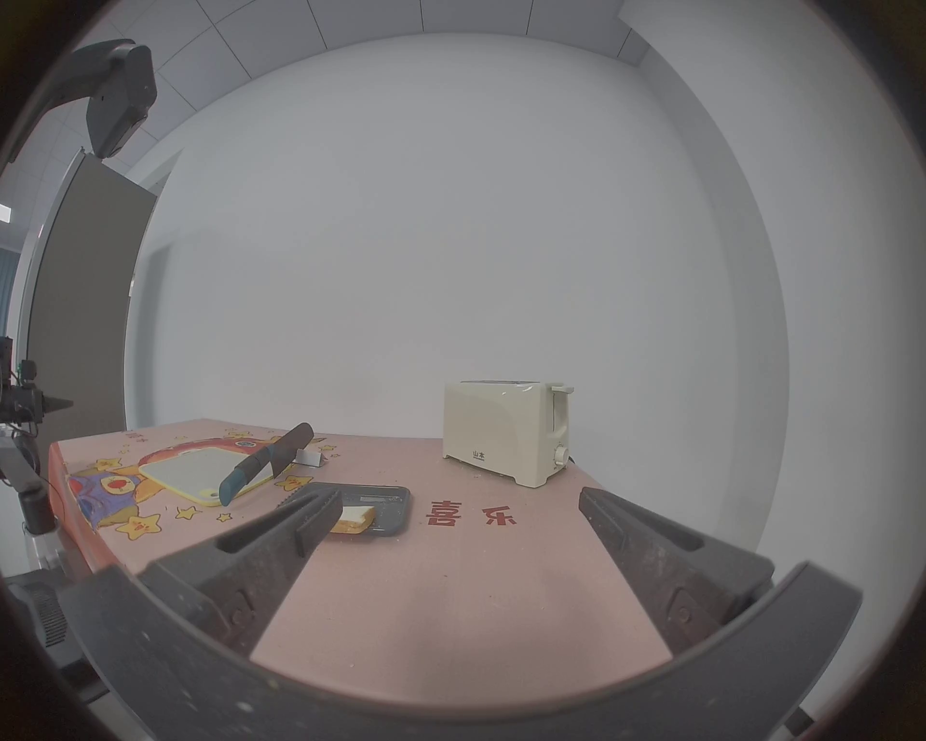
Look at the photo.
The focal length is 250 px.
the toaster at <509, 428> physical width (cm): 15.3
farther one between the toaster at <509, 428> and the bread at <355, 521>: toaster
